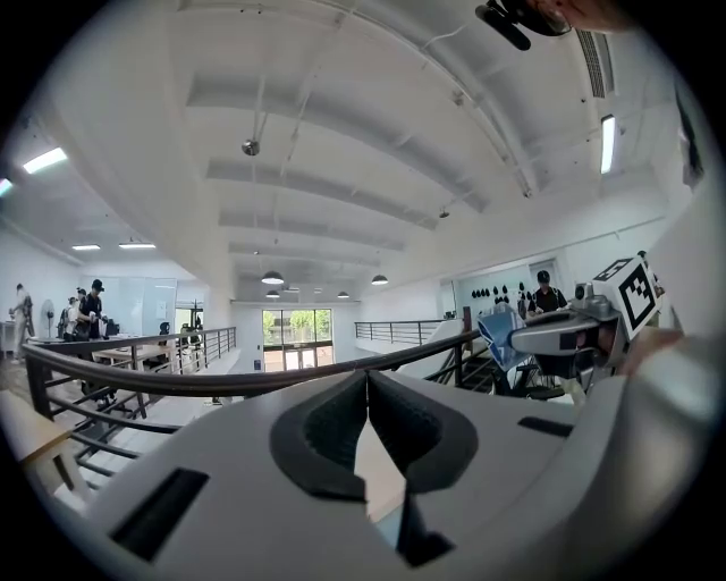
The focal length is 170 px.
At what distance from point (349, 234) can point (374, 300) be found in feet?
9.341

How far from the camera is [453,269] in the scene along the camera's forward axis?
4.331 metres

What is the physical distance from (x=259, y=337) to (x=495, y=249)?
7.839 metres

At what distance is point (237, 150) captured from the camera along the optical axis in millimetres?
1845

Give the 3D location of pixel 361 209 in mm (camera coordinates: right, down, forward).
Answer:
(-51, -1911, 3837)

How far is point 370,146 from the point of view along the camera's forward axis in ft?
6.618

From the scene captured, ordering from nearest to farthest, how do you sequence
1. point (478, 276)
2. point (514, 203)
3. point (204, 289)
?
1. point (514, 203)
2. point (204, 289)
3. point (478, 276)

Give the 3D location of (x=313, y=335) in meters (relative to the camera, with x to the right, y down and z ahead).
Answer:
(-1.874, 1.713, 6.201)

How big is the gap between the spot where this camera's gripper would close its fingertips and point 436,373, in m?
1.211

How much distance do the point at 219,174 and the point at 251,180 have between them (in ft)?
1.958

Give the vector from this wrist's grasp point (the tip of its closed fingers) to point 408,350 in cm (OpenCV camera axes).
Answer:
(26.4, 30.7, 86.7)

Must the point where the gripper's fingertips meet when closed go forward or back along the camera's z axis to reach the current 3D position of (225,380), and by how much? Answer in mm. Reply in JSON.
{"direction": "forward", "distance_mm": 380}

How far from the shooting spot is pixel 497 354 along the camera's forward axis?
0.604ft

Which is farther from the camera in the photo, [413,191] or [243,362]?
[243,362]

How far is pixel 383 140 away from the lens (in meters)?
2.022

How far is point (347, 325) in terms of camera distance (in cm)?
657.3

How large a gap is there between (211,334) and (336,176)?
482.5cm

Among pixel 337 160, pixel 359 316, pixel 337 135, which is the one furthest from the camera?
pixel 359 316

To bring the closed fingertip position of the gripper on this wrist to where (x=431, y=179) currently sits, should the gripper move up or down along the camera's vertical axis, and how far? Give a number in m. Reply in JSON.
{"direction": "up", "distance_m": 1.972}

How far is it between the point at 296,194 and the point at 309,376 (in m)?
3.588

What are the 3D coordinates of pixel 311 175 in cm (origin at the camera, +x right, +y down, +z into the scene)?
(-95.9, -211.6, 274.7)

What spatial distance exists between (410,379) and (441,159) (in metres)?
3.501

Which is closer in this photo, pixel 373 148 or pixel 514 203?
pixel 373 148

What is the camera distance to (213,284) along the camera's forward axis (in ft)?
11.845

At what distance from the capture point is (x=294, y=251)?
16.673 ft

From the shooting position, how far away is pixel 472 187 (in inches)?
118.40

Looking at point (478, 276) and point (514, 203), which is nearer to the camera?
point (514, 203)
